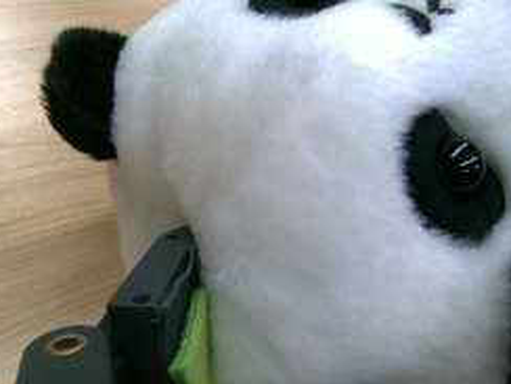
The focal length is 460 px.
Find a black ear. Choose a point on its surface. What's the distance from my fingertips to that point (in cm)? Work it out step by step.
Where the fingertips would meet: at (334, 277), depth ~ 11.2 cm
Black ear: at (78, 72), depth ~ 11.2 cm
Ahead = object depth - fingertip depth = 11.2 - 11.2 = 0.0 cm
Right of the fingertips ~ -6.3 cm
Down from the fingertips ~ -5.1 cm
Distance = sqrt(ahead**2 + right**2 + down**2) = sqrt(0.0**2 + (-6.3)**2 + (-5.1)**2) = 8.1 cm
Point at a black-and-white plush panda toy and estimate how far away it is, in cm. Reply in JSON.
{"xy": [359, 135], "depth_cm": 8.5}
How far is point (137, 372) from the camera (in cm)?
7.3
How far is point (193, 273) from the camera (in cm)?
8.8
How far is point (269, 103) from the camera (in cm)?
8.9
